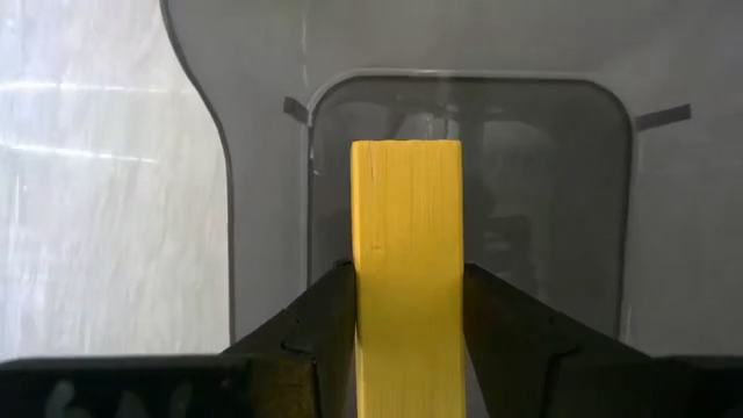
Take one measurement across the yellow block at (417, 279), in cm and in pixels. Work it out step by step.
True size ≈ 2.7 cm
Edges: (355, 279), (462, 279)
Size in pixels = 462 - 355 = 107 px
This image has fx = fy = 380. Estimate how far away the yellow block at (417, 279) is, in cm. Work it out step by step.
Distance = focal length * true size / size in pixels = 380 * 2.7 / 107 = 9.6 cm
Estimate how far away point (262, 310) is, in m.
0.145
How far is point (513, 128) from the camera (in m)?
0.138
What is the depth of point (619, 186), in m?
0.139
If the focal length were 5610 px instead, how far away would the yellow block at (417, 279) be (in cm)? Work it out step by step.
Distance = focal length * true size / size in pixels = 5610 * 2.7 / 107 = 141.6 cm
